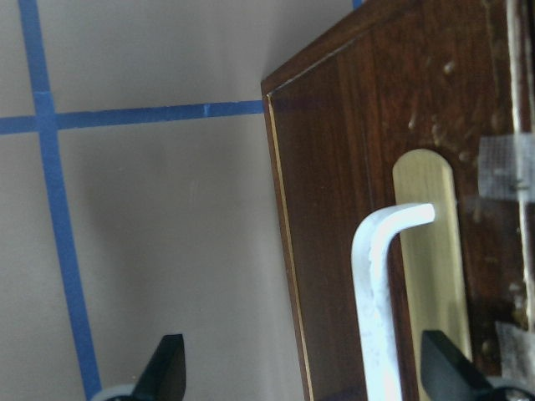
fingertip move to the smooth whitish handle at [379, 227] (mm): right 26, then up 51, then back 18
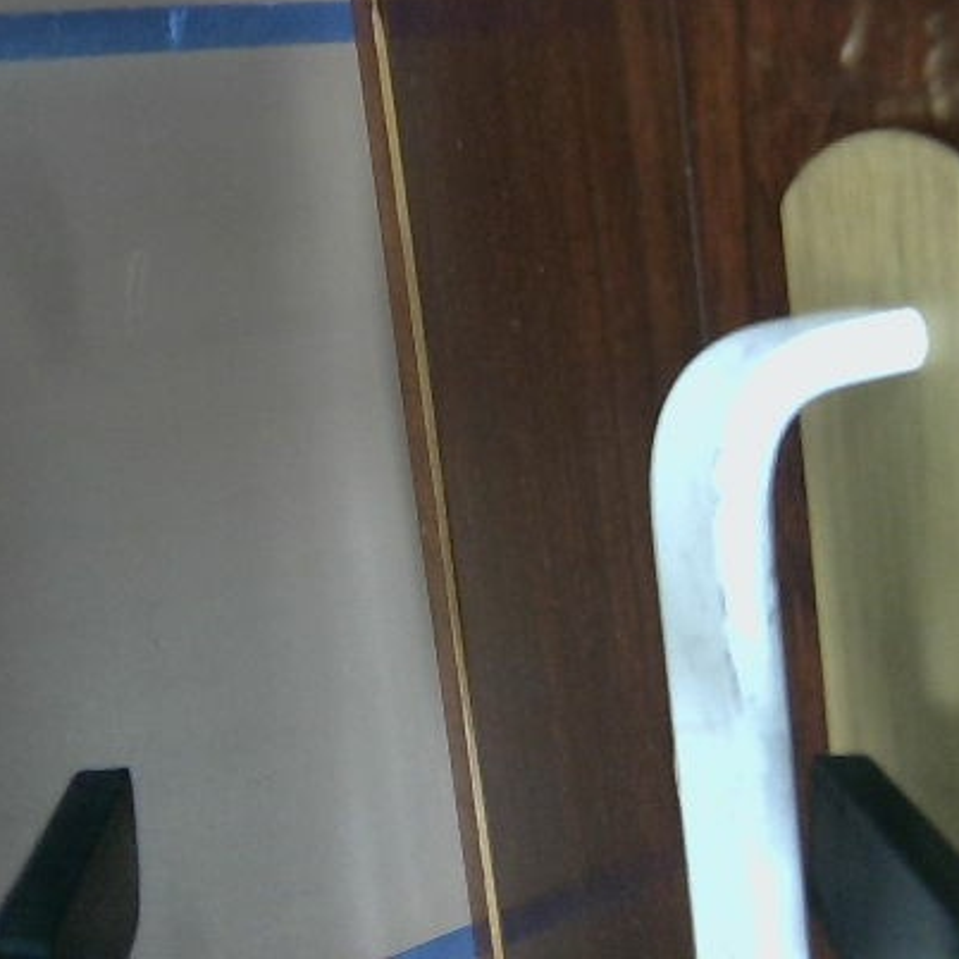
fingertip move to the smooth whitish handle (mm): right 26, then up 61, then back 36
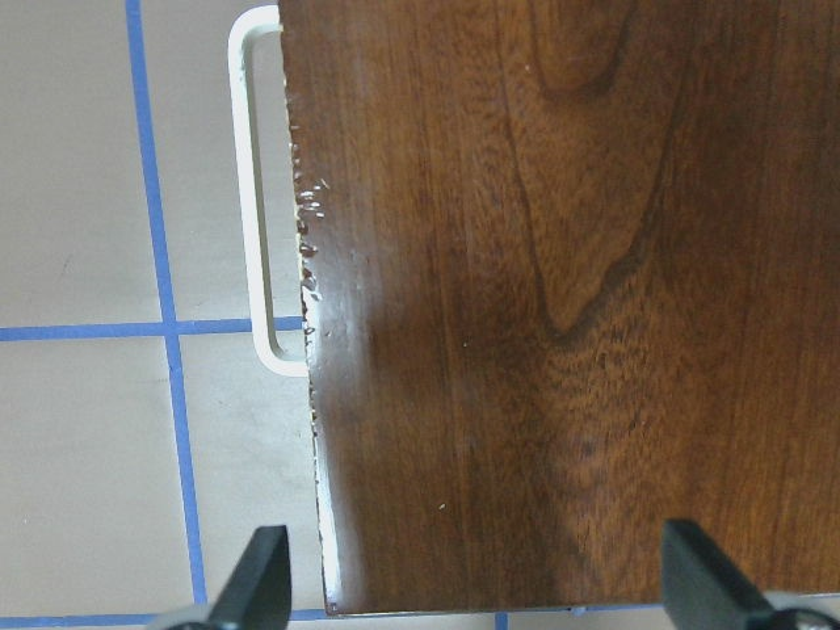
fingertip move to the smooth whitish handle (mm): left 83, then up 173, then forward 121
